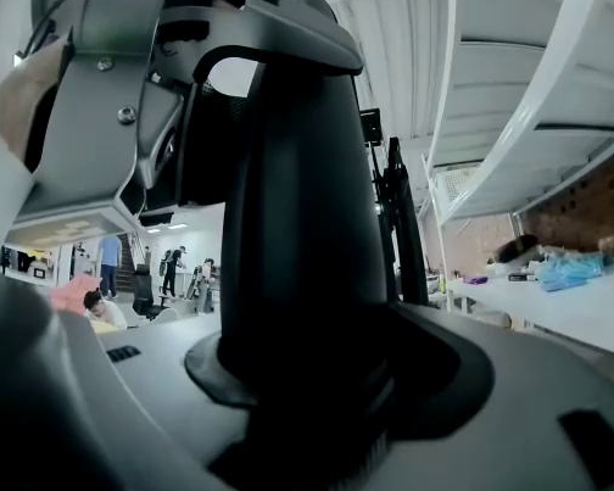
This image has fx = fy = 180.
How far into the scene is the spot at <461, 99>, counting from the camera in m? Roughly is fine. Number only. Answer: 0.47
From this vantage point, how far off is the spot at <484, 94> in m? Roughly is fine. Number only. Answer: 0.41
Distance of the spot at <484, 94> relative to the spot at <498, 190> in m? Roughly is fine. Number only. Answer: 0.46
What's the distance to the spot at <385, 126> from the camera position in m? Roughly is fine. Number only. Answer: 1.88
Nearer to camera: the spot at <208, 241>, or the spot at <498, 190>? Answer: spot at <498, 190>
Could you figure out which of the spot at <380, 55> and the spot at <195, 284> is farther away? Answer: spot at <195, 284>
Based on this photo, what's the distance between the spot at <208, 241> and the spot at <195, 284> in m? Roughly is fine. Number only. Answer: 1.26
Compute the norm of the vector from the spot at <385, 126> to the spot at <461, 99>. I need it in m. Roughly is fine. Number only. Answer: 1.70
